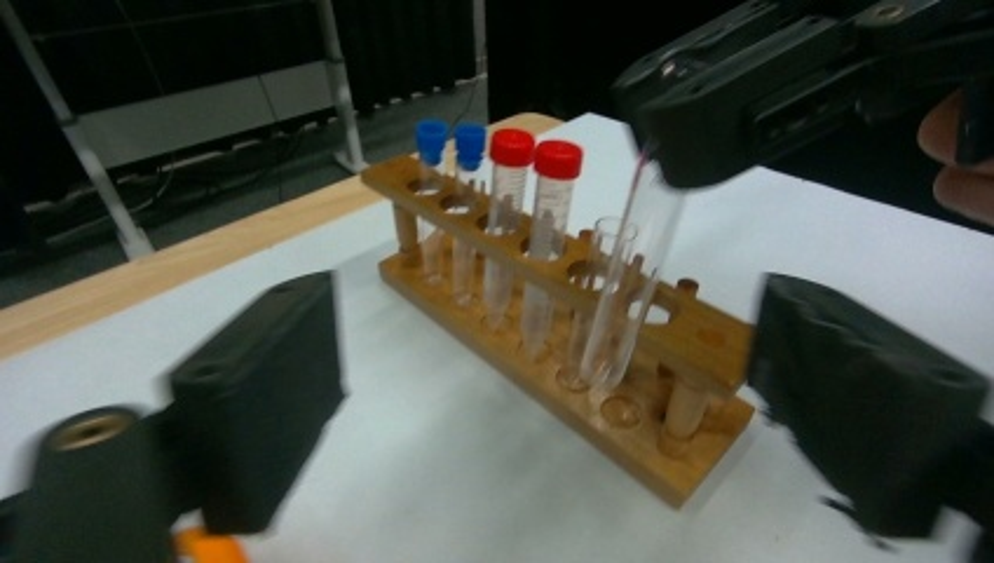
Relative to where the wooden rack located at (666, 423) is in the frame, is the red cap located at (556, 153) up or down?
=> up
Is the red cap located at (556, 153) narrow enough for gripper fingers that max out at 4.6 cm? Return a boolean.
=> true
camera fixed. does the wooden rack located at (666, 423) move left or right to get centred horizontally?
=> left
